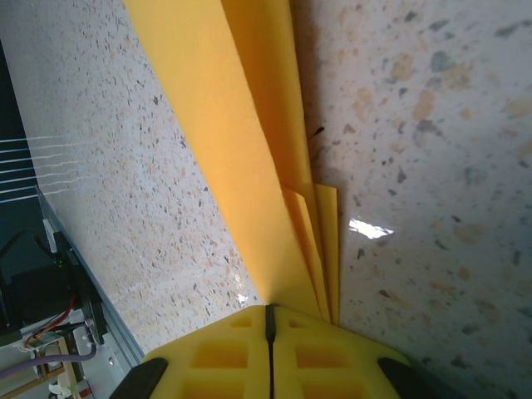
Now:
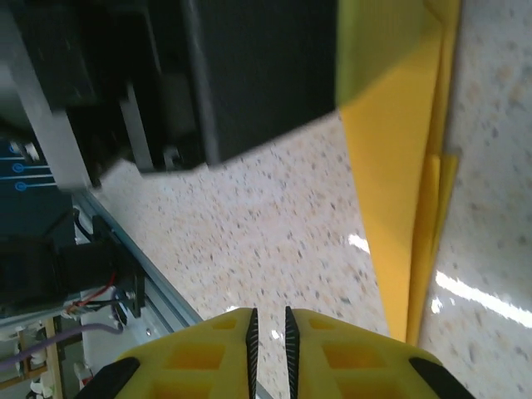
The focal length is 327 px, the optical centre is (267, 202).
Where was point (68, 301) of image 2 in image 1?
[26, 334]
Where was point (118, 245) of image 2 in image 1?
[75, 267]
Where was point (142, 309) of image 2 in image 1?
[104, 336]
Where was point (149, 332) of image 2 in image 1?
[111, 362]
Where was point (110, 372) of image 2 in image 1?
on the gripper
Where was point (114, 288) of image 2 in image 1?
[81, 310]
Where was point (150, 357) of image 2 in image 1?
on the gripper
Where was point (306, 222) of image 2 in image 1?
[205, 273]
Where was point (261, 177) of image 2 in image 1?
[158, 210]
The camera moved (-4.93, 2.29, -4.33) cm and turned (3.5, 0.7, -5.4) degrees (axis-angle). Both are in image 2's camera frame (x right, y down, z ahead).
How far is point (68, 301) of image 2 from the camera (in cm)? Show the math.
Match in image 1: (26, 334)
Lens distortion: small
With the camera's turn undone = (26, 334) rotated by (-3.5, -0.7, 5.4) degrees = (1, 335)
Parallax in x = 1 - 68 = -67 px
Pixels from centre = 1 - 267 = -266 px
Depth = (focal length × move right - pixels from centre × move ahead) / parallax = (327 × (-4.93) - (-266) × (-4.33)) / (-67) = (-1612.11 - 1151.78) / (-67) = -2763.89 / (-67) = 41.3 cm
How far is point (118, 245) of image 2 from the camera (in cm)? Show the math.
Match in image 1: (75, 267)
Lens distortion: small
With the camera's turn undone = (75, 267) rotated by (-3.5, -0.7, 5.4) degrees = (61, 270)
Parallax in x = 61 - 118 = -57 px
Pixels from centre = 61 - 267 = -206 px
Depth = (focal length × move right - pixels from centre × move ahead) / parallax = (327 × (-4.93) - (-206) × (-4.33)) / (-57) = (-1612.11 - 891.98) / (-57) = -2504.09 / (-57) = 43.9 cm
